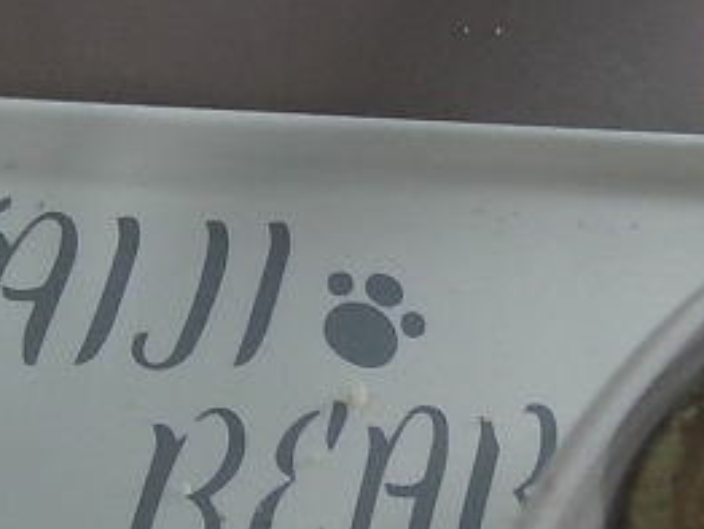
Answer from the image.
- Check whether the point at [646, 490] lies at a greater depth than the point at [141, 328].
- no
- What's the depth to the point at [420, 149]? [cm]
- 25.6 centimetres
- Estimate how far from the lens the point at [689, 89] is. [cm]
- 28.3 centimetres
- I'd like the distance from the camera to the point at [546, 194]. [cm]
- 26.4 centimetres
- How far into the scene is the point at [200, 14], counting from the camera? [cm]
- 25.9 centimetres
